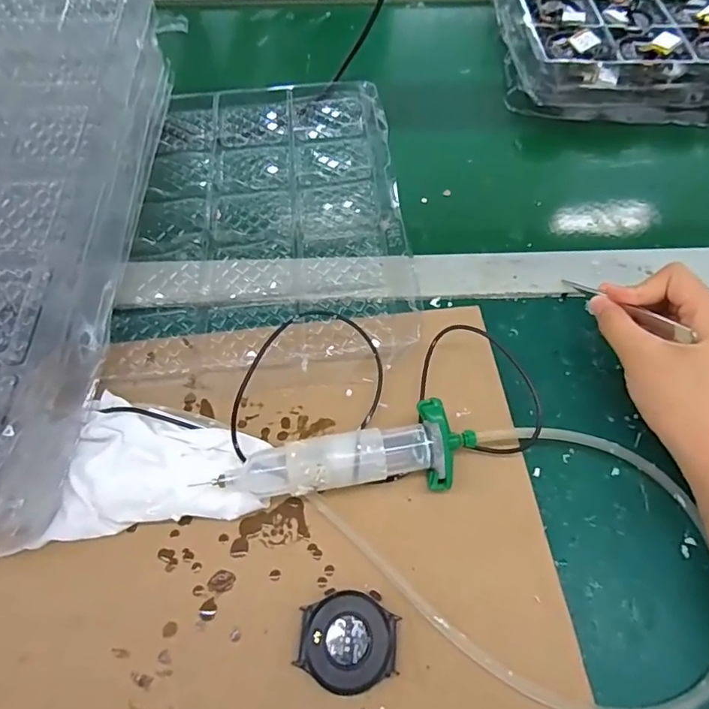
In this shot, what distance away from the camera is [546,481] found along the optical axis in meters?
0.307

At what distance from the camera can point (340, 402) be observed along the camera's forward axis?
333 mm

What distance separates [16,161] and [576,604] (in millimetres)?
439

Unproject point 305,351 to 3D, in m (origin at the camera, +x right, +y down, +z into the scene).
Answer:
(-0.034, -0.002, 0.348)

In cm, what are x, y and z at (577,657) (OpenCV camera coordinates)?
(11.4, 15.4, 26.1)

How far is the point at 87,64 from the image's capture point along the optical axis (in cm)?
37.3

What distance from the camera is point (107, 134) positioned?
0.356m

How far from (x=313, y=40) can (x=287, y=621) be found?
0.600 m

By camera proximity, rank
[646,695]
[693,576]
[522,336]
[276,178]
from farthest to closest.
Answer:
[276,178] > [522,336] > [693,576] > [646,695]

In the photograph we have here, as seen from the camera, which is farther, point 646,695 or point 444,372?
point 444,372

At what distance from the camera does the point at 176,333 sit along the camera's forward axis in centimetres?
35.7

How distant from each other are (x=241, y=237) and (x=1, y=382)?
0.646ft

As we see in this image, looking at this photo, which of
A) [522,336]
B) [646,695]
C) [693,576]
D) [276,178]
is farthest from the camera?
[276,178]

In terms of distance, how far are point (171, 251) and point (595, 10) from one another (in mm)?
469

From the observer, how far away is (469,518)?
0.296 m

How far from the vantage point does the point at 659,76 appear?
44.7 centimetres

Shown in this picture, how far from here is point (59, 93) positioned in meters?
0.371

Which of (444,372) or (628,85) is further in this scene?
(628,85)

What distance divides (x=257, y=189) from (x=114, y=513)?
10.82 inches

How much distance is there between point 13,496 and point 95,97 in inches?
10.87

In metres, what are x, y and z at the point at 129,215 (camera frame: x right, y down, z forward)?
(-0.169, -0.105, 0.379)

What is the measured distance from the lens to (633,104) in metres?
0.464

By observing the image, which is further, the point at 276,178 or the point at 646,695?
the point at 276,178
